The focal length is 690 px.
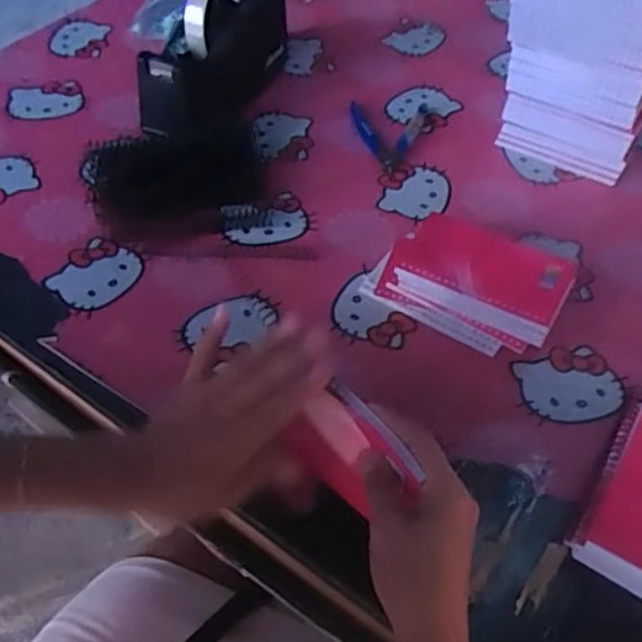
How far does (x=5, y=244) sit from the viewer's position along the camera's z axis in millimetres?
659

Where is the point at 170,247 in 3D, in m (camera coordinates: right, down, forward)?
(-0.139, -0.068, 0.649)

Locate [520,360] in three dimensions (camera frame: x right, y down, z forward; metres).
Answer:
(0.165, 0.033, 0.566)

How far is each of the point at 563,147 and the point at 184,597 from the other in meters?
0.580

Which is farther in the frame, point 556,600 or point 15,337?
point 15,337

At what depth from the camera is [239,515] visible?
47.2 cm

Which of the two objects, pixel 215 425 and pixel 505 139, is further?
pixel 505 139

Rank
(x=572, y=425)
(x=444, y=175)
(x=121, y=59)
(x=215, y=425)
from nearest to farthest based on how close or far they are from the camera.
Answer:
(x=215, y=425) < (x=572, y=425) < (x=444, y=175) < (x=121, y=59)

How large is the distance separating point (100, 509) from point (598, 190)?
56.3 cm

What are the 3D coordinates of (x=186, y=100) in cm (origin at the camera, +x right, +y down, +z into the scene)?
(-13.8, -22.5, 72.6)

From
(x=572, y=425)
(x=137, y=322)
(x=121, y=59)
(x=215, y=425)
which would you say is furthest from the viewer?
(x=121, y=59)

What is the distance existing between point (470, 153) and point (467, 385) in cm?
30.5

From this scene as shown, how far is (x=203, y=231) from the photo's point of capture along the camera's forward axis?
664 mm

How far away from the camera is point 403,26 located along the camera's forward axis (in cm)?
92.0

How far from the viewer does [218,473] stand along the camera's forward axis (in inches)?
17.24

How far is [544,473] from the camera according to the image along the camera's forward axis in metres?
0.500

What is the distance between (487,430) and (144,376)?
0.272 meters

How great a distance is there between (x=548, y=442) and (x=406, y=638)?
0.670 feet

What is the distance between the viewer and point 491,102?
2.695ft

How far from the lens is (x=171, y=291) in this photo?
2.006 feet

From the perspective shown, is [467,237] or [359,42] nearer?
[467,237]

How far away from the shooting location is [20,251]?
65.1 centimetres

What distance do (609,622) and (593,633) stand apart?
13 mm
